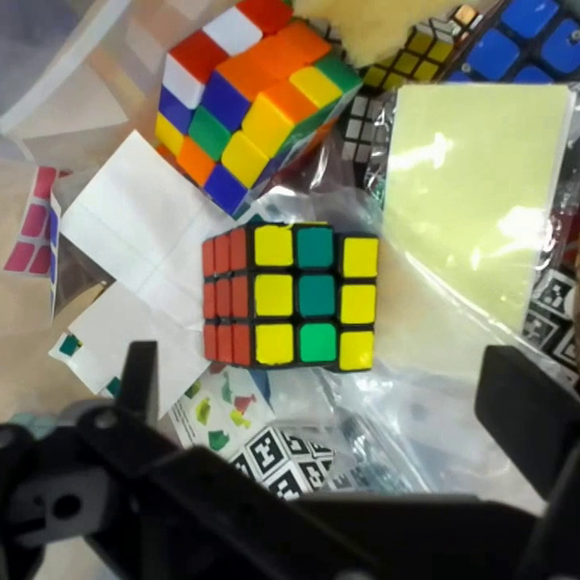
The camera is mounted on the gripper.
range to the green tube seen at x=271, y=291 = green tube not found
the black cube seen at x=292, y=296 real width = 7.3 cm
